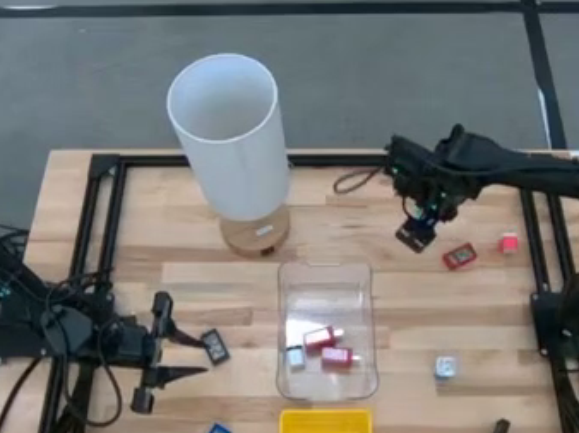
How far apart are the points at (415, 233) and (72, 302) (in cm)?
56.0
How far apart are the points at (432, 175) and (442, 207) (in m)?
0.106
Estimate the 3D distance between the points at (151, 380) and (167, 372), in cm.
2.4
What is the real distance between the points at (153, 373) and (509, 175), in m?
0.582
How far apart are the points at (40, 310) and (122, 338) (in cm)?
15.6
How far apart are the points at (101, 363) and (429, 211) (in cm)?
57.8
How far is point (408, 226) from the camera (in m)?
0.933
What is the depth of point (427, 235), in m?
0.928
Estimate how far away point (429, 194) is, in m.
0.897
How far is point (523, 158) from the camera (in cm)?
74.1
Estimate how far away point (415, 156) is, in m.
0.845
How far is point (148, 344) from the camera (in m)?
0.848
